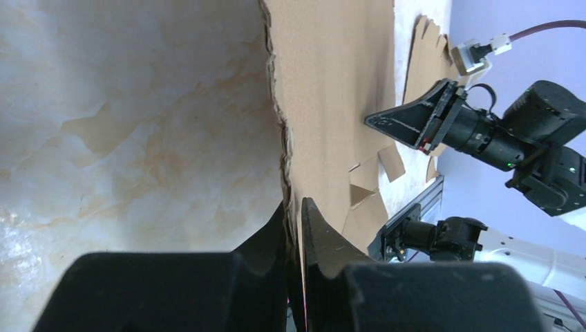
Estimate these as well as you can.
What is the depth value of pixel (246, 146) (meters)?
0.286m
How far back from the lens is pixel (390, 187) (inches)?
22.9in
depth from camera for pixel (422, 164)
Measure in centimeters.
71.3cm
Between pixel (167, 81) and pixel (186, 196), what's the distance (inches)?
3.6in
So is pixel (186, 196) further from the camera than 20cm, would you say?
yes
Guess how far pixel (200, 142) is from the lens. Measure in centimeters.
24.7cm
